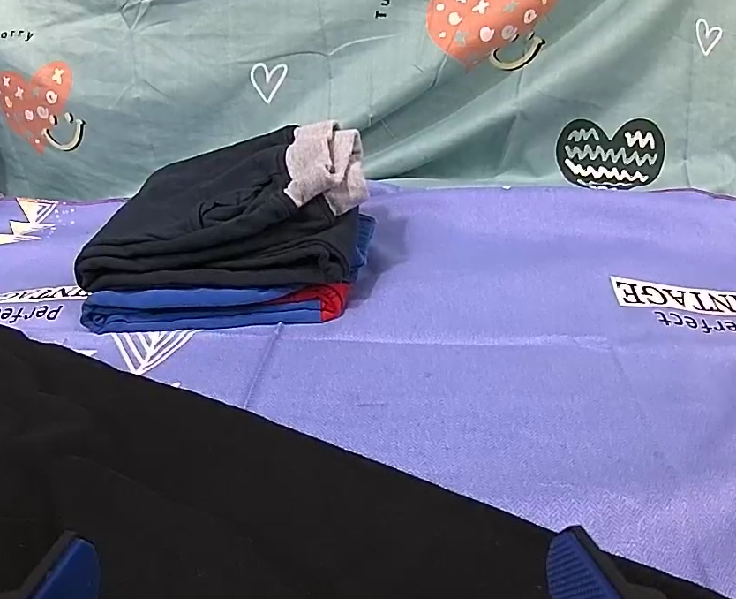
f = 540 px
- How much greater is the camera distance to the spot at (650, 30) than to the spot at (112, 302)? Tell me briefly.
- Something like 14.8 centimetres.
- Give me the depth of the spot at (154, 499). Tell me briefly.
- Estimated at 23.8 centimetres.
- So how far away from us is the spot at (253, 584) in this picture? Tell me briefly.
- Roughly 19.6 centimetres from the viewpoint.
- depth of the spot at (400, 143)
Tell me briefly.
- Roughly 61.7 centimetres from the viewpoint.
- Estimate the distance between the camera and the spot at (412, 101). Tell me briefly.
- Around 58.8 centimetres.
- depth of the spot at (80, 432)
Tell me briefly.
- Close to 27.9 centimetres.
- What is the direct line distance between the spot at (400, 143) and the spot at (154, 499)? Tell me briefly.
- The distance is about 49.2 centimetres.
